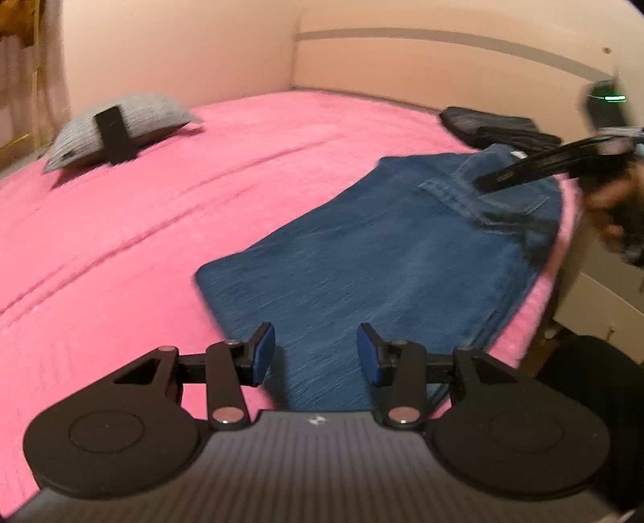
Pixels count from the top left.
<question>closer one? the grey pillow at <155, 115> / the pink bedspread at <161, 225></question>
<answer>the pink bedspread</answer>
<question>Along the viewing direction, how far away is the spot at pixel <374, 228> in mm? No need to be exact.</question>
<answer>roughly 306 mm</answer>
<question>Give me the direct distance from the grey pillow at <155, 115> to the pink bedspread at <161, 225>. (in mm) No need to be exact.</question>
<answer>roughly 427 mm</answer>
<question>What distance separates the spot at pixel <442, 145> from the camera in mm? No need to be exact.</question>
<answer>roughly 640 mm</answer>
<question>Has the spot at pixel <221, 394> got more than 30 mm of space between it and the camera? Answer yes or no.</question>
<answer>yes</answer>
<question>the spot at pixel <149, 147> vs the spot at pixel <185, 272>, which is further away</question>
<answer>the spot at pixel <149, 147></answer>
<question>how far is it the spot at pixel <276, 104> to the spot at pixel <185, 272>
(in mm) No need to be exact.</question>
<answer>roughly 954 mm</answer>
